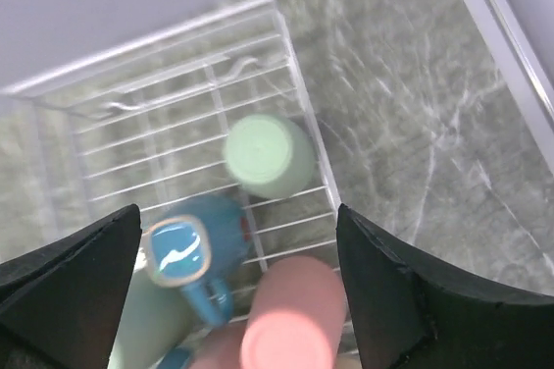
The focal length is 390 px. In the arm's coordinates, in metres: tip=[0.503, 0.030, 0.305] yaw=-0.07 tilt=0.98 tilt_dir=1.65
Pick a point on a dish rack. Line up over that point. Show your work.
Dish rack: at (129, 122)
Spot straight below the gripper: (304, 206)
Offset right in the picture: about -0.208 m
Offset up in the picture: about 0.102 m
Picture right, in the arm's axes = (cos(yaw), sin(yaw)) = (cos(-0.07), sin(-0.07)) = (0.998, -0.070)
Picture up, in the arm's axes = (-sin(yaw), cos(yaw)) = (0.070, 0.998)
Move = offset right * picture right + offset up * picture up = -0.208 * (0.998, -0.070) + 0.102 * (0.070, 0.998) = (-0.200, 0.116) m
New position = tip + move = (0.503, 0.030) + (-0.200, 0.116) = (0.303, 0.146) m
Distance to move = sqrt((-0.200)^2 + 0.116^2) = 0.231 m
Lined up before moving (within 0.02 m)? 0.231 >= 0.02, so no
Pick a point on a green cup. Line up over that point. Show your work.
Green cup: at (269, 151)
Spot straight below the gripper: (304, 206)
Offset right in the picture: about -0.010 m
Offset up in the picture: about 0.041 m
Picture right, in the arm's axes = (cos(yaw), sin(yaw)) = (cos(-0.07), sin(-0.07)) = (0.998, -0.070)
Picture up, in the arm's axes = (-sin(yaw), cos(yaw)) = (0.070, 0.998)
Move = offset right * picture right + offset up * picture up = -0.010 * (0.998, -0.070) + 0.041 * (0.070, 0.998) = (-0.007, 0.042) m
New position = tip + move = (0.503, 0.030) + (-0.007, 0.042) = (0.496, 0.072) m
Distance to move = sqrt((-0.007)^2 + 0.042^2) = 0.043 m
Lined up before moving (within 0.02 m)? 0.043 >= 0.02, so no
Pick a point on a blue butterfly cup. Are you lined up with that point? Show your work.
Blue butterfly cup: at (199, 241)
Spot straight below the gripper: (304, 206)
Offset right in the picture: about -0.063 m
Offset up in the picture: about -0.024 m
Picture right, in the arm's axes = (cos(yaw), sin(yaw)) = (cos(-0.07), sin(-0.07)) = (0.998, -0.070)
Picture up, in the arm's axes = (-sin(yaw), cos(yaw)) = (0.070, 0.998)
Move = offset right * picture right + offset up * picture up = -0.063 * (0.998, -0.070) + (-0.024) * (0.070, 0.998) = (-0.065, -0.020) m
New position = tip + move = (0.503, 0.030) + (-0.065, -0.020) = (0.438, 0.010) m
Distance to move = sqrt((-0.065)^2 + (-0.020)^2) = 0.068 m
Lined up (within 0.02 m)? 0.068 >= 0.02, so no
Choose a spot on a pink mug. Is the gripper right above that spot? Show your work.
Pink mug: at (288, 349)
Spot straight below the gripper: (304, 206)
Offset right in the picture: about 0.005 m (measured parallel to the ground, though from here the point appears left of the landing spot)
Offset up in the picture: about -0.090 m
Picture right, in the arm's axes = (cos(yaw), sin(yaw)) = (cos(-0.07), sin(-0.07)) = (0.998, -0.070)
Picture up, in the arm's axes = (-sin(yaw), cos(yaw)) = (0.070, 0.998)
Move = offset right * picture right + offset up * picture up = 0.005 * (0.998, -0.070) + (-0.090) * (0.070, 0.998) = (-0.001, -0.090) m
New position = tip + move = (0.503, 0.030) + (-0.001, -0.090) = (0.502, -0.060) m
Distance to move = sqrt((-0.001)^2 + (-0.090)^2) = 0.090 m
Lined up (within 0.02 m)? 0.090 >= 0.02, so no
